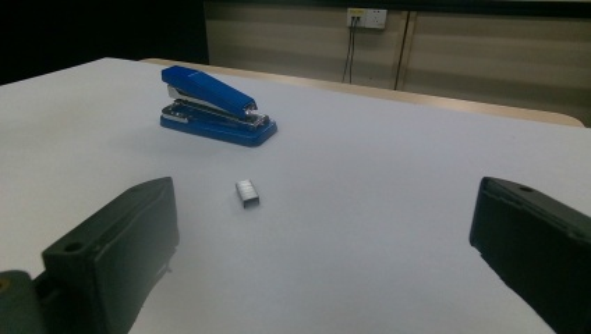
The depth at point (534, 106) is 1298 mm.
The estimated depth of point (339, 64) from the camera is 1491 mm.
The camera is separated from point (141, 152) by 296 mm.
